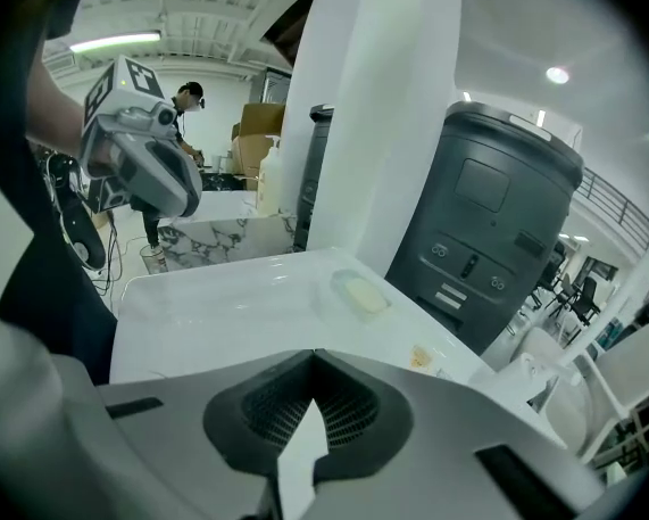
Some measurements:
Query: Estimate the camera's range to pixel (449,126).
(A) 329.1 cm (B) 40.2 cm (C) 81.0 cm (D) 163.3 cm
Result: B
Query: I want to know how far pixel (291,170) is from the camera.
(A) 53.4 cm (B) 107.3 cm
Result: B
Query: Depth check: is pixel (259,295) in front of pixel (351,194) from the camera's point of view?
(A) No (B) Yes
Result: B
